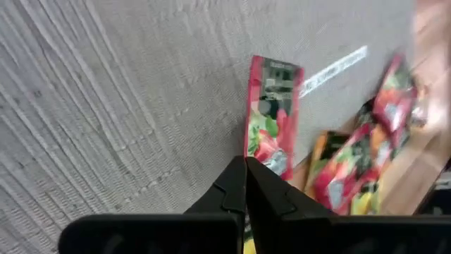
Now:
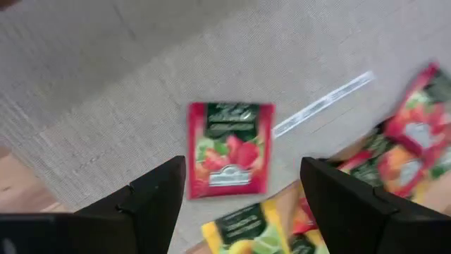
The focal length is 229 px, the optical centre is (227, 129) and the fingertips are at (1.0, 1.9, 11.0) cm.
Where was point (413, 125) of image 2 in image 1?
[387, 106]
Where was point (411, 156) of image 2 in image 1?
[385, 135]
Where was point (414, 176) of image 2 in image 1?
[385, 155]
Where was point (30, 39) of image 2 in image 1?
out of view
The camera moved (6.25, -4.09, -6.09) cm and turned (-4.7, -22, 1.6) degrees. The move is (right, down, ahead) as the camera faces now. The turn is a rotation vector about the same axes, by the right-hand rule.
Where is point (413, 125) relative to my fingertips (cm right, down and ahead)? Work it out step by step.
Same point in image 1: (387, 106)
Lens distortion: small
Corrected for the turn = (387, 106) rotated by (4.7, 22, -1.6) degrees = (583, 61)
Disparity in x = 583 - 413 = 170 px
Pixels from centre = 583 - 227 = 356 px
Depth = (focal length * move right - pixels from centre * move ahead) / disparity = (229 * 6.25 - 356 * (-6.09)) / 170 = (1431.25 - (-2168.04)) / 170 = 3599.29 / 170 = 21.2 cm
Right of the camera ~ 17.5 cm
Down from the camera ~ -0.3 cm
Offset = (right, down, depth) - fingertips = (17.5, -0.3, 21.2) - (1.0, 1.9, 11.0) = (16.5, -2.2, 10.2) cm
Between the fingers? no
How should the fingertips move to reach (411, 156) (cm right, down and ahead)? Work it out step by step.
Same point in image 1: (385, 135)
Lens distortion: small
Corrected for the turn = (385, 135) rotated by (4.7, 22, -1.6) degrees = (575, 106)
Disparity in x = 575 - 411 = 164 px
Pixels from centre = 575 - 227 = 348 px
Depth = (focal length * move right - pixels from centre * move ahead) / disparity = (229 * 6.25 - 348 * (-6.09)) / 164 = (1431.25 - (-2119.32)) / 164 = 3550.57 / 164 = 21.6 cm
Right of the camera ~ 17.6 cm
Down from the camera ~ 2.6 cm
Offset = (right, down, depth) - fingertips = (17.6, 2.6, 21.6) - (1.0, 1.9, 11.0) = (16.6, 0.7, 10.6) cm
Between the fingers? no
